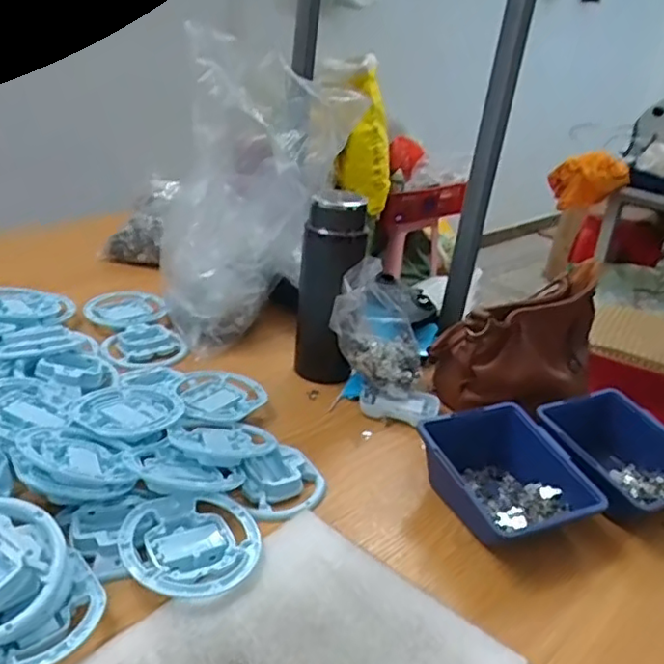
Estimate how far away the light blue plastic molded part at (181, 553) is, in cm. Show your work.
Opposite edges: (117, 546), (262, 546)
Real size ≈ 11.3 cm
Apparent size = 262 − 117 = 145 px
Focal length ≈ 630 px
Depth = focal length × real size ÷ apparent size = 630 × 11.3 ÷ 145 = 49.1 cm
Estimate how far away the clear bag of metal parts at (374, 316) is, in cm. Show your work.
Opposite edges: (350, 269), (404, 391)
Real size ≈ 15.5 cm
Apparent size = √((404 − 350)² + (391 − 269)²) = 133 px
Depth = focal length × real size ÷ apparent size = 630 × 15.5 ÷ 133 = 73.4 cm
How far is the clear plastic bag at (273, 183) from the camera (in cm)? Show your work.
Opposite edges: (281, 57), (175, 327)
Real size ≈ 37.7 cm
Apparent size = √((281 − 175)² + (327 − 57)²) = 290 px
Depth = focal length × real size ÷ apparent size = 630 × 37.7 ÷ 290 = 81.9 cm
